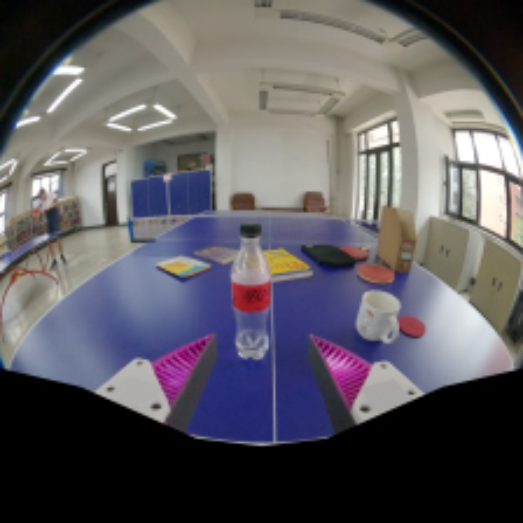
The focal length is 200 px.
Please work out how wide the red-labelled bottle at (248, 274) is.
Somewhere near 5.5 cm.
